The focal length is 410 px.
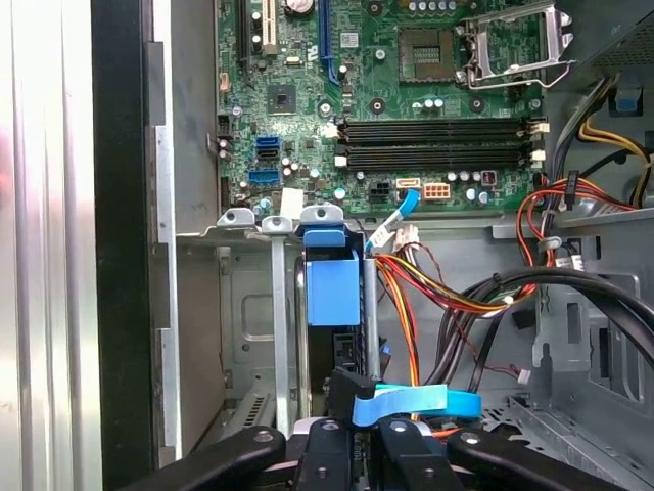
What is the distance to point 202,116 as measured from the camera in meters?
0.270

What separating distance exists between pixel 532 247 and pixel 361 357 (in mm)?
203

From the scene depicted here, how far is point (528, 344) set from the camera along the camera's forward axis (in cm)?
31.9

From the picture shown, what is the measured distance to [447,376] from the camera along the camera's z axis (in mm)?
252

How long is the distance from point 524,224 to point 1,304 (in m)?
0.415

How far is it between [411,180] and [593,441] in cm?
20.6

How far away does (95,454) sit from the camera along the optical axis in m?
0.317

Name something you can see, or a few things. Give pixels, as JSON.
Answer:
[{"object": "blue data cable", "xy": [419, 402]}]

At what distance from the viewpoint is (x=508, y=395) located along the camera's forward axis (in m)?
0.315

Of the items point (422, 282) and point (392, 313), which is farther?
point (392, 313)

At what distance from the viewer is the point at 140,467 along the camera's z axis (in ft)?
0.476

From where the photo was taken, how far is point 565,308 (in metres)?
0.261

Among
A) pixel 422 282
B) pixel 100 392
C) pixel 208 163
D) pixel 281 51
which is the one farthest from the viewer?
pixel 281 51

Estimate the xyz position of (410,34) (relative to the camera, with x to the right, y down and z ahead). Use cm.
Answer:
(6.3, -16.4, 30.5)

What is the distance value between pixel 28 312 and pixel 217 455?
0.305 m

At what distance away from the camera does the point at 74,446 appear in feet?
1.040

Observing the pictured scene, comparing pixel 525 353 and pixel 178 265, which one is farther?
pixel 525 353

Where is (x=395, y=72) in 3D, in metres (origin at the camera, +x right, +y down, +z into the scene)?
(0.052, -0.135, 0.305)
